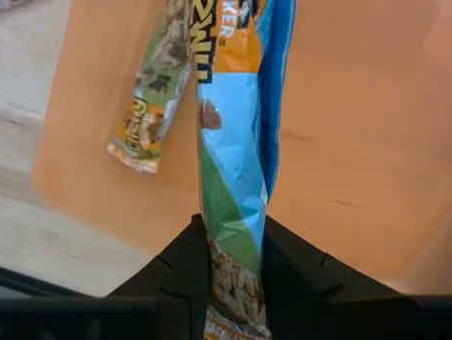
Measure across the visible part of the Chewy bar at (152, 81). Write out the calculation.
Actual span ≈ 2.7 cm
Opposite edges: (137, 76), (181, 91)
Span in the image = √((181 - 137)² + (91 - 76)²) = 46 px
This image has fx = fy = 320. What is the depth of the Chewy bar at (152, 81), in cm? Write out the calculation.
Depth = focal length · actual span / span in the image = 320 · 2.7 / 46 = 18.8 cm
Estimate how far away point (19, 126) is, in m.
0.233
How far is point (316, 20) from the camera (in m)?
0.183
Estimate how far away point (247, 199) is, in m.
0.081
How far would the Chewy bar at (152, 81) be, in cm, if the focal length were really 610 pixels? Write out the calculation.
Depth = focal length · actual span / span in the image = 610 · 2.7 / 46 = 35.8 cm
